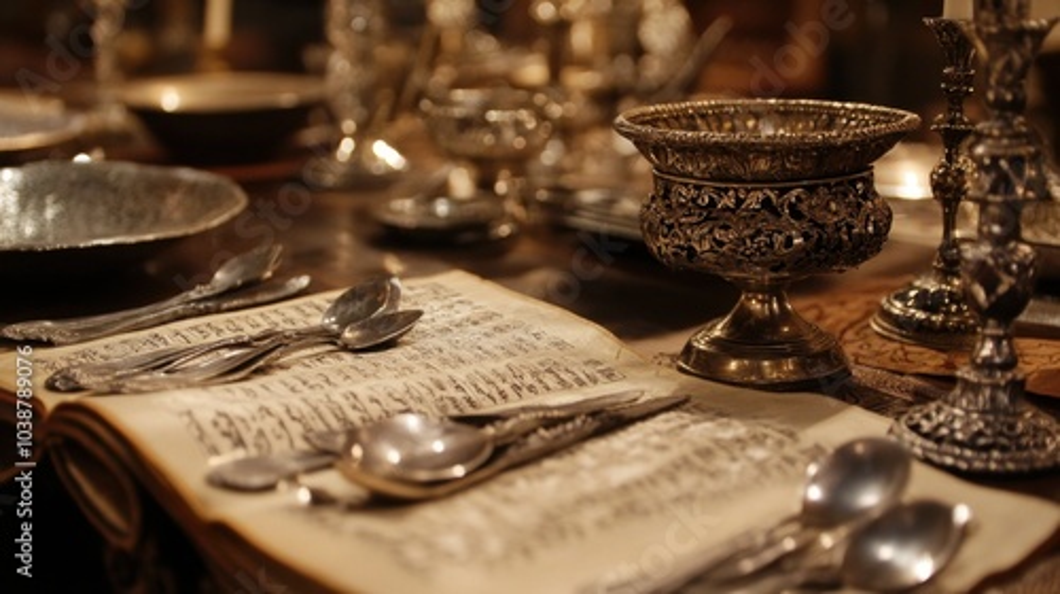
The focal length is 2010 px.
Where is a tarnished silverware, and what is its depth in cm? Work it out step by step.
Location: (509, 452)
Endpoints: (352, 482), (687, 397)
Size in the image = sqrt((687 - 352)**2 + (482 - 397)**2) = 346 px
Real size ~ 13.2 cm
Depth = focal length * real size / size in the image = 2010 * 13.2 / 346 = 76.7 cm
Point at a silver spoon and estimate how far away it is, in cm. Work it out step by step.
Location: (336, 442)
Endpoints: (208, 476), (641, 391)
Size in the image = sqrt((641 - 208)**2 + (476 - 391)**2) = 441 px
Real size ~ 16.3 cm
Depth = focal length * real size / size in the image = 2010 * 16.3 / 441 = 74.3 cm
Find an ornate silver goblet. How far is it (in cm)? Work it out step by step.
Location: (764, 219)
Endpoints: (764, 100), (764, 387)
Size in the image = 387 - 100 = 287 px
Real size ~ 12.1 cm
Depth = focal length * real size / size in the image = 2010 * 12.1 / 287 = 84.7 cm
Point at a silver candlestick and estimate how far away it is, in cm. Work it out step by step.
Location: (948, 185)
Endpoints: (931, 346), (961, 24)
Size in the image = sqrt((961 - 931)**2 + (346 - 24)**2) = 323 px
Real size ~ 15.4 cm
Depth = focal length * real size / size in the image = 2010 * 15.4 / 323 = 95.8 cm
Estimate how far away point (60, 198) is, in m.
1.166
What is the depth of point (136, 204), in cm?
116.9
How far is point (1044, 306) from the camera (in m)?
0.986
